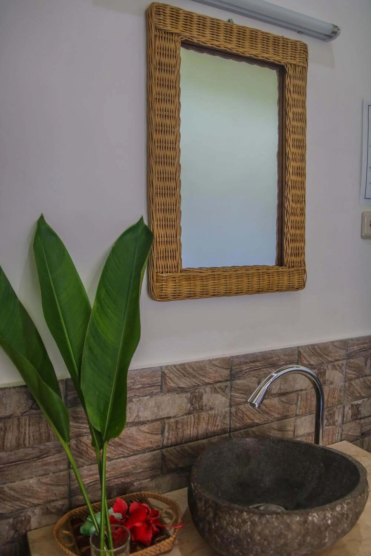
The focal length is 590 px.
The width of the green leaf seen at (63,303) is 9 centimeters.
The depth of the woven rattan frame seen at (169,156) is 131 centimeters.
The z-distance from the camera to the red flower seen at (136,522) is 118 centimeters.
From the image, the width of the chrome faucet is estimated at 15 centimeters.
Tip to tip, the red flower seen at (136,522) measures about 14 centimeters.
The estimated width of the mirror glass seen at (228,162) is 23 centimeters.
The camera is separated from the mirror glass seen at (228,162) by 142 centimeters.
The Euclidean distance from the chrome faucet seen at (317,390) to the red flower seen at (136,522) measures 52 centimeters.
